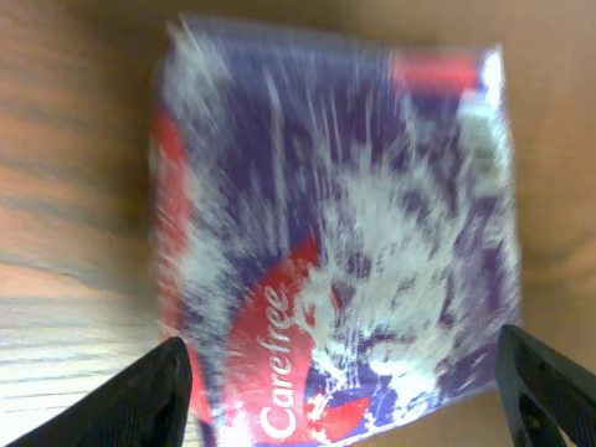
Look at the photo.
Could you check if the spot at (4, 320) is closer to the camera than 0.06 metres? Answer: no
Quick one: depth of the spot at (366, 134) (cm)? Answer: 11.4 centimetres
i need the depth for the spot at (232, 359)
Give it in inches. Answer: 4.0 inches
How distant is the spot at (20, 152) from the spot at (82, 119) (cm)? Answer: 2.1 centimetres
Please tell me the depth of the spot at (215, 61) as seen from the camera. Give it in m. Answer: 0.100 metres
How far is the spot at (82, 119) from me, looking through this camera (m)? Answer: 0.141 metres
